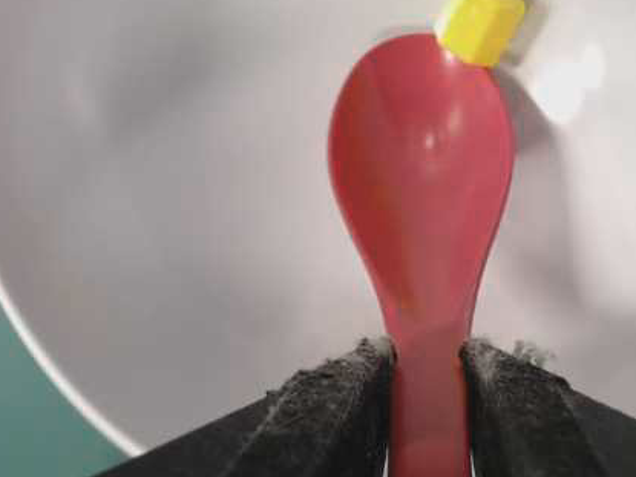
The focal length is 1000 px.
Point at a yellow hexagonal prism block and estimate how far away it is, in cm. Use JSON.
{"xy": [480, 14], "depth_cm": 19.4}
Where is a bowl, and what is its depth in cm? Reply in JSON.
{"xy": [161, 171], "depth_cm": 21.3}
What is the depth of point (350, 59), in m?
0.222
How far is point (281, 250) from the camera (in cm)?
22.6
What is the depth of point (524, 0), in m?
0.212
